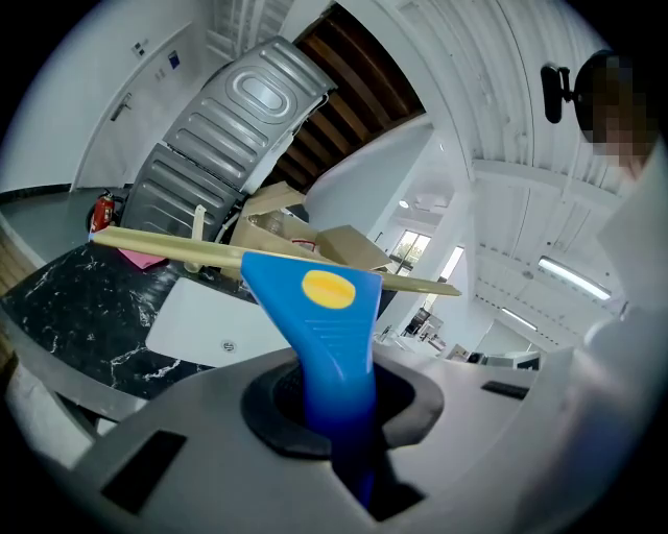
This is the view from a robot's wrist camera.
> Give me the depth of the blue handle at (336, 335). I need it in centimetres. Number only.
7.8
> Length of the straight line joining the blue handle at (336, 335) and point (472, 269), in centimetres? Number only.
422.5
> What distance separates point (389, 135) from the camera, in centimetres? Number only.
150.5
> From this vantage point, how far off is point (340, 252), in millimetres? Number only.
940
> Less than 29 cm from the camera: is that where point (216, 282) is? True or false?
False.
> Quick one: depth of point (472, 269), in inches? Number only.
114.7
